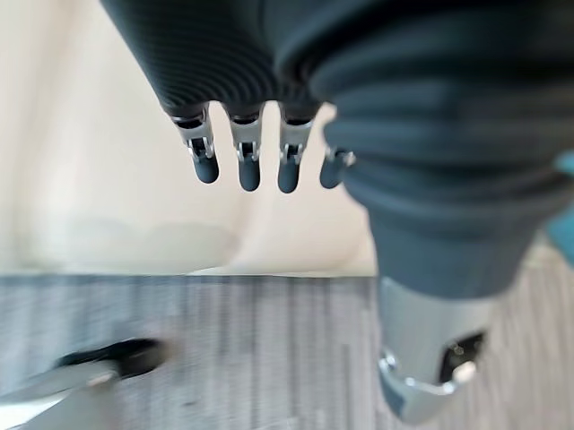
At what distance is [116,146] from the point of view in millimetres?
195

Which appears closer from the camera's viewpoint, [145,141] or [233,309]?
[145,141]

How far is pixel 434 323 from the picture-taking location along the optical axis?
6.0 cm

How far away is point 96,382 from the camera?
0.46 meters

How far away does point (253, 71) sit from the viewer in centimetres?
7.4

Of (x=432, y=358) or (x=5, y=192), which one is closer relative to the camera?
(x=432, y=358)

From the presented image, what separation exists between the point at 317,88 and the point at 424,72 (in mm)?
24

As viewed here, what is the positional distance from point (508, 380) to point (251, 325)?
46.30 inches

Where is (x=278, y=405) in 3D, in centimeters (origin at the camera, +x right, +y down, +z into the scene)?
(-3.3, 39.5, 63.7)

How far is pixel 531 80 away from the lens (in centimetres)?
4.1

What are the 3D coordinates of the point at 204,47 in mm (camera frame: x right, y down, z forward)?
(-21, -43, 67)

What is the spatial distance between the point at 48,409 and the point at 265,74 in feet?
1.92

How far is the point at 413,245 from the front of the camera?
0.06 meters

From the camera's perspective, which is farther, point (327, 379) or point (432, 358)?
point (327, 379)

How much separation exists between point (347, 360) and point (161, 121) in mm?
735

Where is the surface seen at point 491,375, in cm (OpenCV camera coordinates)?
(76.5, 56.2, 109.0)

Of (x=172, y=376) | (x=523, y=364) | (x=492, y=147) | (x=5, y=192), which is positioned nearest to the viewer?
(x=492, y=147)

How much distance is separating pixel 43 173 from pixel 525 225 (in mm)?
252

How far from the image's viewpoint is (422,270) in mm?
56

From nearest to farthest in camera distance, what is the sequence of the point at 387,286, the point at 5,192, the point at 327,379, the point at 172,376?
the point at 387,286, the point at 5,192, the point at 172,376, the point at 327,379

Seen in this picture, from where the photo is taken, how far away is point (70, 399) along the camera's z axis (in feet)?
1.43

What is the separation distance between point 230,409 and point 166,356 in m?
0.18

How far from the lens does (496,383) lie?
1.10 m
